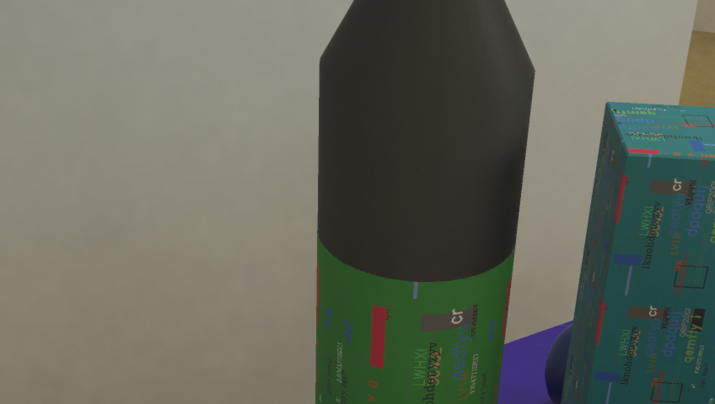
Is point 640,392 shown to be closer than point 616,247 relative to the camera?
No

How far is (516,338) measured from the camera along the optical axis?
1.034 meters

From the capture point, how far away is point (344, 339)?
0.440m

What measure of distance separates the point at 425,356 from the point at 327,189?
0.269 feet

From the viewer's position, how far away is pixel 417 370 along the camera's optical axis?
17.03 inches

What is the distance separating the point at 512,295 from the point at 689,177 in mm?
624

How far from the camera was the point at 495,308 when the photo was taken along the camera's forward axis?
1.433 ft

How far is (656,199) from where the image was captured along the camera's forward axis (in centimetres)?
39.3

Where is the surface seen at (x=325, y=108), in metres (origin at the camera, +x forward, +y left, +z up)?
(0.408, 0.013, 0.037)

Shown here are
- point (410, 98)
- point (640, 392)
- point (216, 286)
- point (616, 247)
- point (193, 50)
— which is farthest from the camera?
point (216, 286)

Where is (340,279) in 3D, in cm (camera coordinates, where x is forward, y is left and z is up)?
(43.0, 0.7, -3.3)

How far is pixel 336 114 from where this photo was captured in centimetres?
39.9

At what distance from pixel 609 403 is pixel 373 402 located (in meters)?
0.102

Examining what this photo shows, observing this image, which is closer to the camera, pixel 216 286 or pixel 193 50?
pixel 193 50

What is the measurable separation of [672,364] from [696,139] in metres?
0.097

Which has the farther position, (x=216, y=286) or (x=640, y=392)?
(x=216, y=286)

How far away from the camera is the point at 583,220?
3.316 ft

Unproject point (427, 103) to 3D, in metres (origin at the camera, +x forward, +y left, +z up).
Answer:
(0.377, -0.026, 0.036)

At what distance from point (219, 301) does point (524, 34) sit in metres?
0.342

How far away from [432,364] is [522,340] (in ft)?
0.749

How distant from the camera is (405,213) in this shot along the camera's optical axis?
0.399m

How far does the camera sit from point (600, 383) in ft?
1.423

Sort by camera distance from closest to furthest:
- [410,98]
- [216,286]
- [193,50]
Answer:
[410,98] → [193,50] → [216,286]
